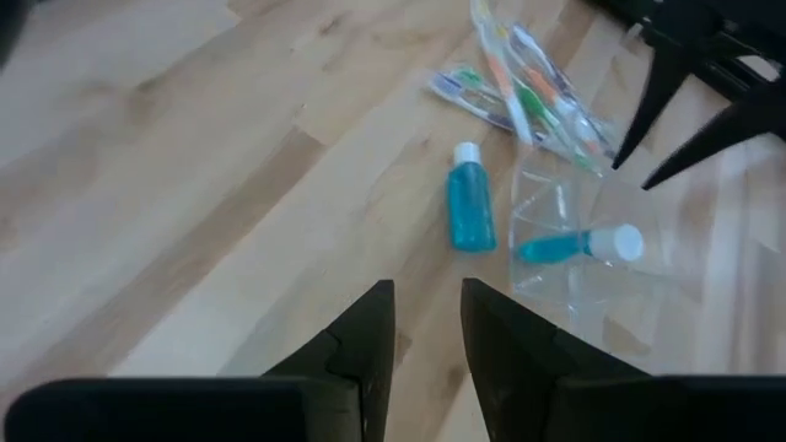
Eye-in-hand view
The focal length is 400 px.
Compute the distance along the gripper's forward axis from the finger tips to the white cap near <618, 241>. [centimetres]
About 12.0 centimetres.
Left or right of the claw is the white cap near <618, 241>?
Right.
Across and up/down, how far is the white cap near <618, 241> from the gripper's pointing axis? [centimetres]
12.1 centimetres to the right, 3.3 centimetres down.
